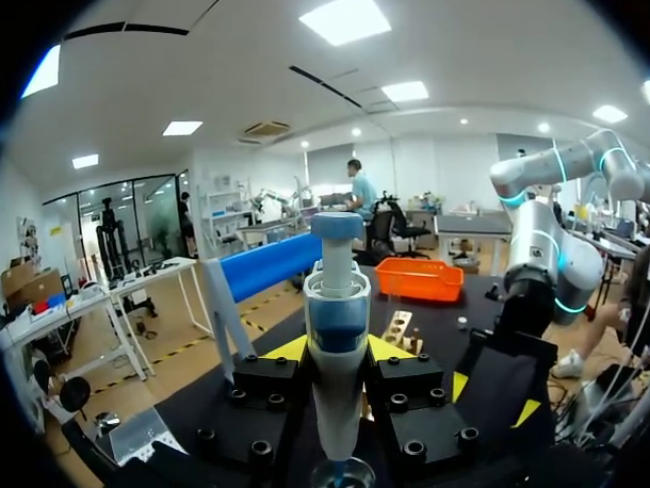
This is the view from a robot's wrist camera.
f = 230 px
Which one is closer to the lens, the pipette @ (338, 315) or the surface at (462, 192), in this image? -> pipette @ (338, 315)
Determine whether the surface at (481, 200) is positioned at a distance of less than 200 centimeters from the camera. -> no
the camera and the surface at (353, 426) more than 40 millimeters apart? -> yes
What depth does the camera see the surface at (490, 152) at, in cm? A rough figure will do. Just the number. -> 381
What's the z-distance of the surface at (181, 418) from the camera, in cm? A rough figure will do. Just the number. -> 26
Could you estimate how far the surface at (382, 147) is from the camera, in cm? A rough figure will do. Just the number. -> 530
